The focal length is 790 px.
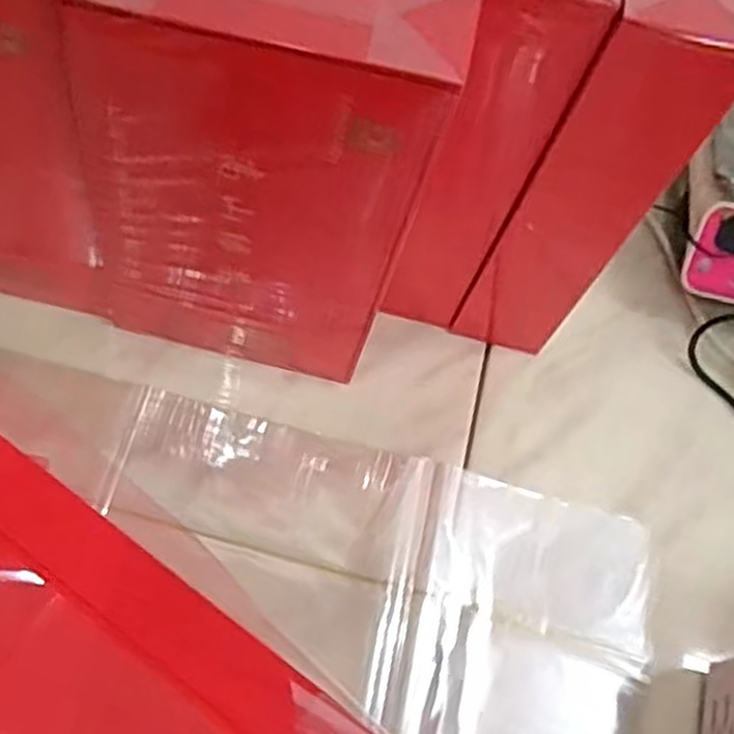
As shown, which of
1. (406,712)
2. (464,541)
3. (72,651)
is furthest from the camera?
(464,541)

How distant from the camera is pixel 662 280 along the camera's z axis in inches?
36.57

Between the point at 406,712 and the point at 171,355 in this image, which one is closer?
the point at 406,712

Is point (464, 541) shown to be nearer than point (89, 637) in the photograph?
No

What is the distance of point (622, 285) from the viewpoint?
0.932m

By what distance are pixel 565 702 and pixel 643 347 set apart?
1.230ft

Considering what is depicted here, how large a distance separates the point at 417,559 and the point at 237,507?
0.165 meters

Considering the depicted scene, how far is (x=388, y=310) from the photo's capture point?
779mm

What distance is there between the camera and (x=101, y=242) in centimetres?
66.3

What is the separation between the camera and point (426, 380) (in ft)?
2.541

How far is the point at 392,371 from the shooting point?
0.774m

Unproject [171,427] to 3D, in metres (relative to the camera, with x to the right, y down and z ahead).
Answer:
(-0.184, 0.058, 0.717)

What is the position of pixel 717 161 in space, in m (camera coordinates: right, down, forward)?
(0.328, -0.191, 0.842)

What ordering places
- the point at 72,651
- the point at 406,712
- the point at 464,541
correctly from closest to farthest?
the point at 72,651 < the point at 406,712 < the point at 464,541

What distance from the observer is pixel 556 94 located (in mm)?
580

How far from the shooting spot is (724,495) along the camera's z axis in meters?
0.792

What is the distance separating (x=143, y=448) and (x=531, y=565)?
1.194 feet

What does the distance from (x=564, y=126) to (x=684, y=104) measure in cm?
7.4

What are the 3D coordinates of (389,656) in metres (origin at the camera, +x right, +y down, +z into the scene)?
(0.017, 0.245, 0.651)

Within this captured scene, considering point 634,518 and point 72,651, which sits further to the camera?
point 634,518

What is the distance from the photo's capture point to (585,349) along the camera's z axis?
848mm

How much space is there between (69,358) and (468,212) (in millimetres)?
385

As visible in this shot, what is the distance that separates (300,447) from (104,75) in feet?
1.179
